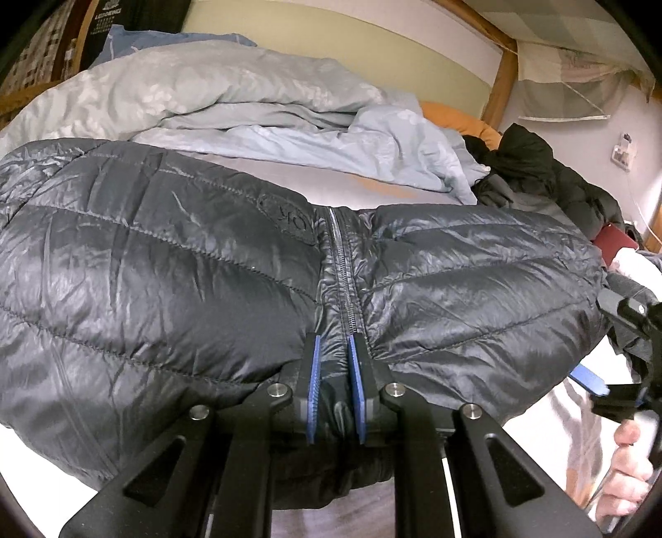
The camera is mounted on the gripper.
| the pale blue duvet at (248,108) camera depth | 45.5cm |
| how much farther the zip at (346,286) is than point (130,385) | 6.9cm |
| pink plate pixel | not found |
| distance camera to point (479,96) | 86.3cm |
